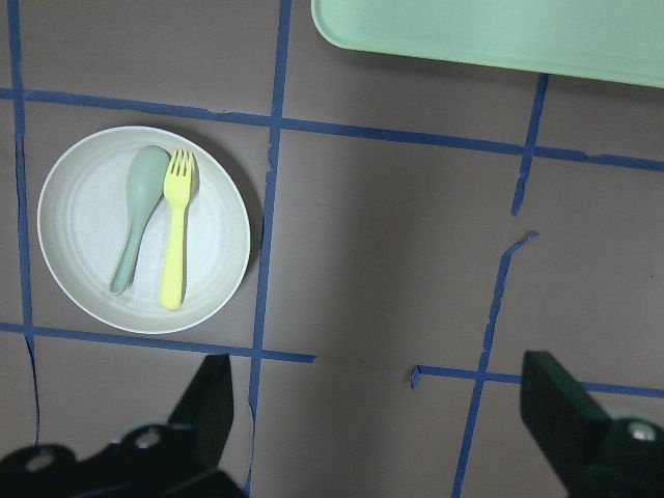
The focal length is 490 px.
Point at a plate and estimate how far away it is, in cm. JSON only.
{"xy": [81, 212], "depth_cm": 46.8}
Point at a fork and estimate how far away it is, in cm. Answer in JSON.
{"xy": [178, 175], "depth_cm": 44.0}
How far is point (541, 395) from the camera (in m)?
0.130
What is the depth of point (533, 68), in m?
0.429
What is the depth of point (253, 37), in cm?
43.0
